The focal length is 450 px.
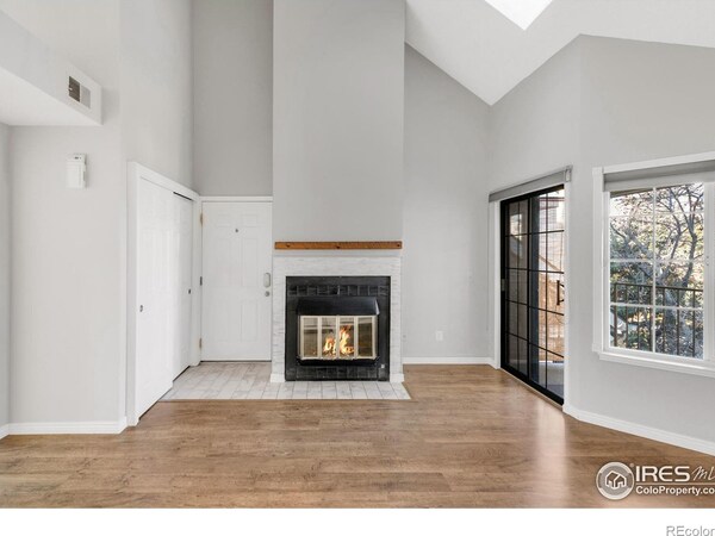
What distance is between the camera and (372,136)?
4.48 m

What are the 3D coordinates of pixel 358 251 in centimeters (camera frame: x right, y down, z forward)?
(1, -16, 455)

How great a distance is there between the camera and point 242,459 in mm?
2807

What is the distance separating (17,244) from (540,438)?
390cm

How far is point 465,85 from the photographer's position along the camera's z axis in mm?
5166

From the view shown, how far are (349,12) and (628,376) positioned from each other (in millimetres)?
4088

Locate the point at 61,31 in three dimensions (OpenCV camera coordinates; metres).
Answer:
(-2.05, -1.64, 3.13)

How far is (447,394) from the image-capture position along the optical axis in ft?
13.6

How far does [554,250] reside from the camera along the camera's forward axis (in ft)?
13.4

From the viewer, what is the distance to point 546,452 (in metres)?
2.91

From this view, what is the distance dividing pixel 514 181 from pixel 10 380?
463cm

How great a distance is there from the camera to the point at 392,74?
447cm

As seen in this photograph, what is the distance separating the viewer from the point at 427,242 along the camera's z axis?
17.4 feet

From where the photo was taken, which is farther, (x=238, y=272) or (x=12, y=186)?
(x=238, y=272)

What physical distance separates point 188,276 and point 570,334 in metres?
3.84

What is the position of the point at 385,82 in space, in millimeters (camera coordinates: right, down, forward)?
(280, -1848, 4471)

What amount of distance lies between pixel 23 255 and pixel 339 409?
2594 mm

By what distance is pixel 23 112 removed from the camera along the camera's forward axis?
287 cm

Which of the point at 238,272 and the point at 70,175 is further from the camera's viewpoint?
the point at 238,272

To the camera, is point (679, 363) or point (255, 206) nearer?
point (679, 363)

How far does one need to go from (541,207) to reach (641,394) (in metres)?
1.88
